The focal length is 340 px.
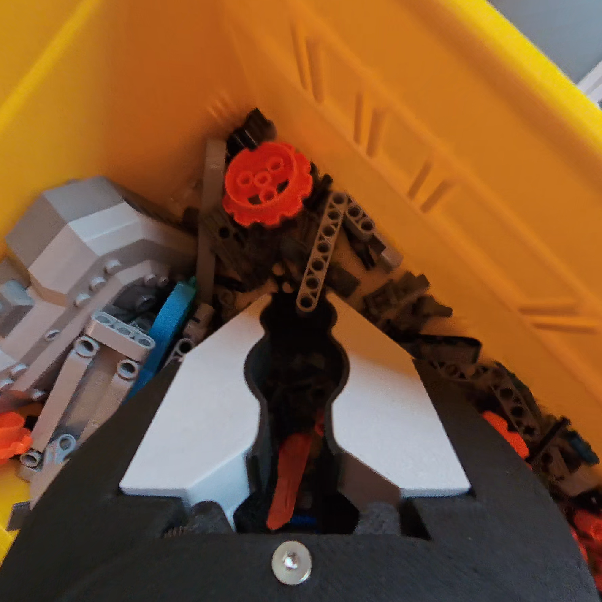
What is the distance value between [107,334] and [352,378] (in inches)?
3.42

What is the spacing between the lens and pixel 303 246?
144mm

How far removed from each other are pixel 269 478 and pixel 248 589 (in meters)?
0.10

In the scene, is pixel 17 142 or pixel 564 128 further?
pixel 17 142

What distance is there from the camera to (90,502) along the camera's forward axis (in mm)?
59

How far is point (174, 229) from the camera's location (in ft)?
0.45

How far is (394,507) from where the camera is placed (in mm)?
60

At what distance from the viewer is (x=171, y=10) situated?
105 millimetres

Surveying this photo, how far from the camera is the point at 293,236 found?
148mm

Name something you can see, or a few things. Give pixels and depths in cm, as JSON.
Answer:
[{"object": "grey motor block", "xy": [72, 271], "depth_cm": 10.6}, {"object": "orange toothed wheel", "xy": [267, 183], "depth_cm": 14.6}, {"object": "grey perforated beam", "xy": [322, 254], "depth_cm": 13.4}]

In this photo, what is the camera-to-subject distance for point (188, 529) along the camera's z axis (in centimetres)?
5.8

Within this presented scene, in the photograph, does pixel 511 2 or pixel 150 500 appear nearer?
pixel 150 500

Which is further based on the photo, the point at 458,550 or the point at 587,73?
the point at 587,73

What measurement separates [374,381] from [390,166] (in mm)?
60

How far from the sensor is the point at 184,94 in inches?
5.01

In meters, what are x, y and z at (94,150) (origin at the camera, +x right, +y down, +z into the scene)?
(-0.069, -0.050, 0.119)

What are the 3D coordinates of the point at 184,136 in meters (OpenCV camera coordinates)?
(-0.046, -0.064, 0.140)
